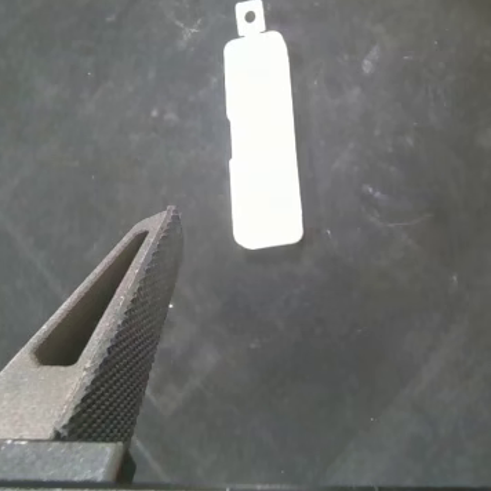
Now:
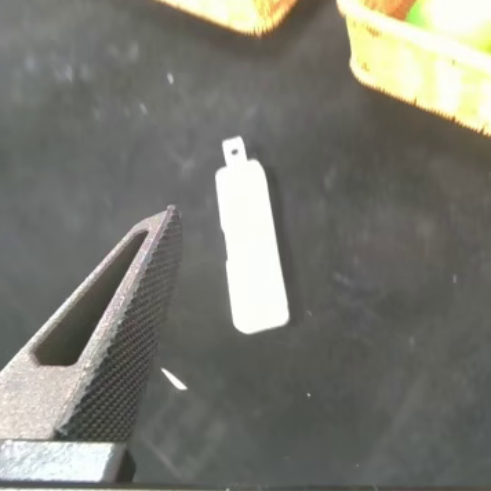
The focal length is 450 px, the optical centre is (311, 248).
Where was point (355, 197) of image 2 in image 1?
[400, 90]
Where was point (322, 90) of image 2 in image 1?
out of view
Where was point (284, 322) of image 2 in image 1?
[297, 239]
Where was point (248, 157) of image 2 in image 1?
[268, 27]
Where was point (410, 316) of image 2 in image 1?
[456, 248]
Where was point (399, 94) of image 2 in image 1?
out of view
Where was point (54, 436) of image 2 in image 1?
on the gripper
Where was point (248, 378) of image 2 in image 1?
[249, 304]
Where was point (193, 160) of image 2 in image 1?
[196, 26]
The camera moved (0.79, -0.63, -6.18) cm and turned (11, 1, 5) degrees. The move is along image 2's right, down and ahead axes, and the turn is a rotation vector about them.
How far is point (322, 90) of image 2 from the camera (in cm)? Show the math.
In image 1: out of view, so can't triangulate
Depth by eye ≈ 36.3 cm
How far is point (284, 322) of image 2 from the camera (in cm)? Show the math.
In image 1: (297, 239)
Lens distortion: small
With the camera's turn undone = (297, 239) rotated by (-11, -1, -5) degrees = (292, 328)
Disparity in x = 292 - 284 = 8 px, too small to triangulate
Depth by eye ≈ 30.1 cm
